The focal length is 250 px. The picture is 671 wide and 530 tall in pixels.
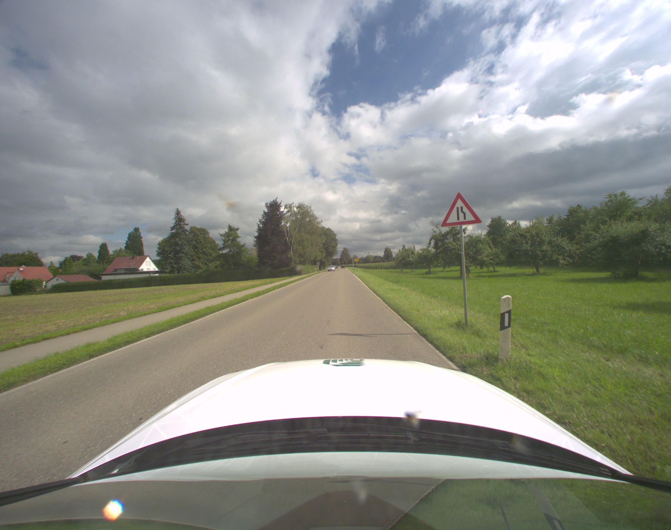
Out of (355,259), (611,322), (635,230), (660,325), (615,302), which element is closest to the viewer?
(660,325)

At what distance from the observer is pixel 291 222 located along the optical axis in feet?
211

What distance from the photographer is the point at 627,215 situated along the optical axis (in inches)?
1326

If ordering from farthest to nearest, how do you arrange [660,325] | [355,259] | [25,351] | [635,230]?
[355,259] → [635,230] → [25,351] → [660,325]

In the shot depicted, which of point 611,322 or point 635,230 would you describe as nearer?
point 611,322

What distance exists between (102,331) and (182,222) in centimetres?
8173

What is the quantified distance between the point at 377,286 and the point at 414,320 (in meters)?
9.66

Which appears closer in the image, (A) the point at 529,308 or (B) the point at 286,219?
(A) the point at 529,308

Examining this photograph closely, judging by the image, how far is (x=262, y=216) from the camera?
65.0m

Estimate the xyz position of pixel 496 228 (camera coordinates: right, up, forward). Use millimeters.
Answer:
(47780, 10727, 76836)

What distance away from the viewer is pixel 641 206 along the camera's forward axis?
113ft

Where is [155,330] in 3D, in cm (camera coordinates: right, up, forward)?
(-467, -167, 636)

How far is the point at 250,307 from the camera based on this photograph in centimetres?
998

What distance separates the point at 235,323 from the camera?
6.78 m

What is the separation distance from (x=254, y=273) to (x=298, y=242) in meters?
16.2

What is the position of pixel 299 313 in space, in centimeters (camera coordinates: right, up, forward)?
(-126, -156, 787)

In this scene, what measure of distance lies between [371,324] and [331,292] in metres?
7.60

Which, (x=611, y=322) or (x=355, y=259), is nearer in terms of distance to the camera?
(x=611, y=322)

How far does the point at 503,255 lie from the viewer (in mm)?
37814

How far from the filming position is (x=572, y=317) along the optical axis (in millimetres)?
6583

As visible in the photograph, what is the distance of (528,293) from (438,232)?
955 centimetres

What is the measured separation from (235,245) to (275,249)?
13581mm

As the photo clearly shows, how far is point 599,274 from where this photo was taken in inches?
928
